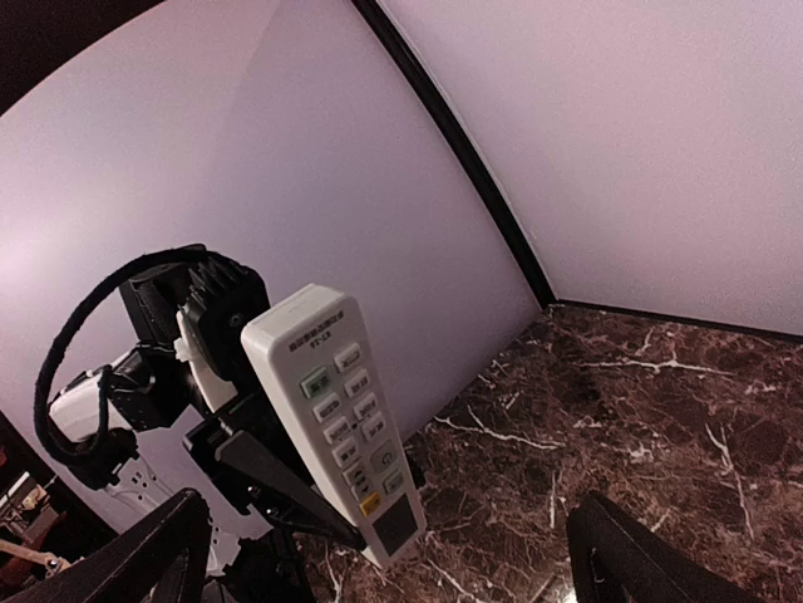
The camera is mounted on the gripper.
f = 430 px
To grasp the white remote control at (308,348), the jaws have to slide left.
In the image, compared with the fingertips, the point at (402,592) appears lower.
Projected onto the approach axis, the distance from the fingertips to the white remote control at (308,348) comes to 0.05 m.
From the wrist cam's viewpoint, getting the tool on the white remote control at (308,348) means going up.
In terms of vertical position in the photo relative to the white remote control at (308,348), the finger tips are further down.
